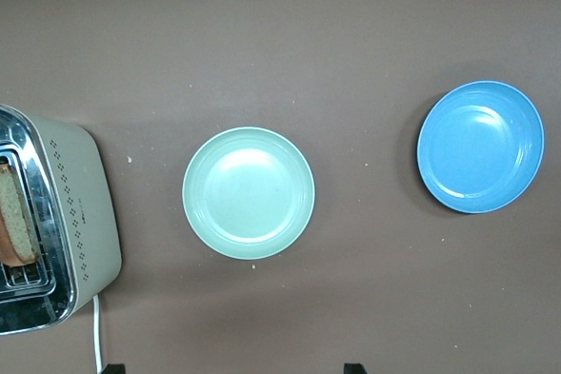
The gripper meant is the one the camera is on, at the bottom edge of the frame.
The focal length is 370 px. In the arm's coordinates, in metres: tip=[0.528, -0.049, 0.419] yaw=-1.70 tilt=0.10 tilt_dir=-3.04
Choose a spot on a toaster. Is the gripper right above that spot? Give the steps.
Toaster: pixel (5, 300)
Where the gripper would land: (246, 222)
Error right in the image ≈ -0.267 m
Error up in the image ≈ -0.052 m
Image right, in the arm's axes = (cos(yaw), sin(yaw)) = (cos(-1.70), sin(-1.70)) = (-0.129, -0.992)
Image up, in the arm's axes = (-sin(yaw), cos(yaw)) = (0.992, -0.129)
Move = error right × image right + error up × image up = -0.267 × (-0.129, -0.992) + (-0.052) × (0.992, -0.129) = (-0.017, 0.272) m
New position = tip + move = (0.528, -0.049) + (-0.017, 0.272) = (0.511, 0.223) m
Length of the move = √((-0.017)² + 0.272²) = 0.273 m
Lined up (within 0.02 m)? 0.273 ≥ 0.02, so no
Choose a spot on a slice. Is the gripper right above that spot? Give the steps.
Slice: pixel (5, 216)
Where the gripper would land: (246, 222)
Error right in the image ≈ -0.230 m
Error up in the image ≈ 0.046 m
Image right, in the arm's axes = (cos(yaw), sin(yaw)) = (cos(-1.70), sin(-1.70)) = (-0.129, -0.992)
Image up, in the arm's axes = (-sin(yaw), cos(yaw)) = (0.992, -0.129)
Move = error right × image right + error up × image up = -0.230 × (-0.129, -0.992) + 0.046 × (0.992, -0.129) = (0.075, 0.222) m
New position = tip + move = (0.528, -0.049) + (0.075, 0.222) = (0.603, 0.173) m
Length of the move = √(0.075² + 0.222²) = 0.234 m
Lined up (within 0.02 m)? 0.234 ≥ 0.02, so no
